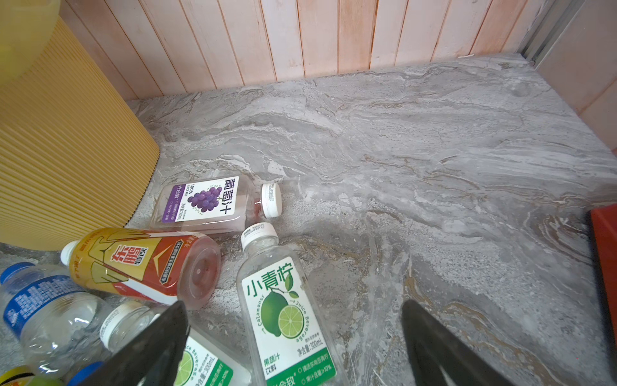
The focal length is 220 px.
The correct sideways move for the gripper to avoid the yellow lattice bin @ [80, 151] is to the right.
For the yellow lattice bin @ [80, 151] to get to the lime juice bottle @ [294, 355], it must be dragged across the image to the right.
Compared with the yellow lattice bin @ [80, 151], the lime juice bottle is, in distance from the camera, closer.
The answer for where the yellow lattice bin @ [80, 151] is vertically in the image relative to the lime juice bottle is up.
